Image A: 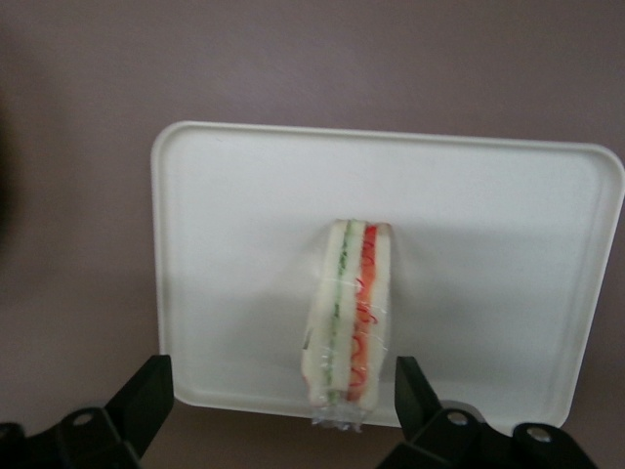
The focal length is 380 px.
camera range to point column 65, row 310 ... 0.367 metres
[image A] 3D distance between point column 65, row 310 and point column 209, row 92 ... 0.253 metres
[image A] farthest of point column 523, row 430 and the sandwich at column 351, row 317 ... the sandwich at column 351, row 317
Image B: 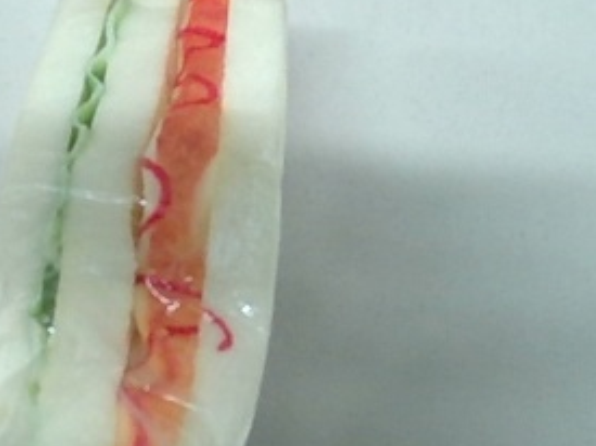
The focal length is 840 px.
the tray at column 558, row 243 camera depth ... 0.280 metres
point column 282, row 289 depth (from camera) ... 0.273 metres
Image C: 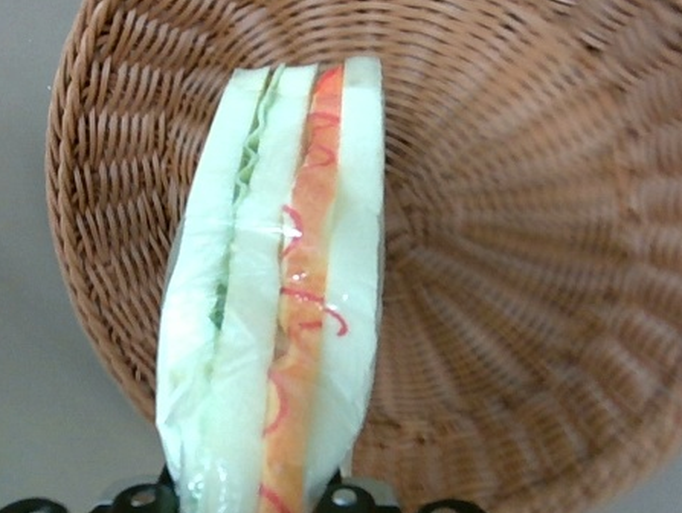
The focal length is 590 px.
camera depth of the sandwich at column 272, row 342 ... 0.128 metres
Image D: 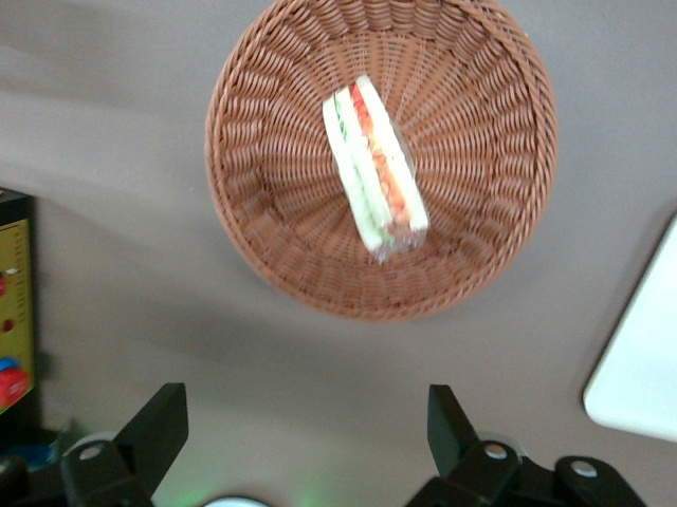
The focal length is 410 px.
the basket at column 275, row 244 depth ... 0.403 metres
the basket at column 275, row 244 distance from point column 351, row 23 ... 0.206 metres
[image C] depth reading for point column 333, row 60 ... 0.262 metres
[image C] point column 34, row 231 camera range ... 0.343 metres
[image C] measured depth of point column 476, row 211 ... 0.265 metres
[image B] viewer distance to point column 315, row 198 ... 0.267 metres
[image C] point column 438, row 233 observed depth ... 0.273 metres
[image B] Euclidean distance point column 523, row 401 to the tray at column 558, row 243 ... 0.055 metres
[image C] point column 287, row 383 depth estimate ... 0.126 metres
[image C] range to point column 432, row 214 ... 0.271 metres
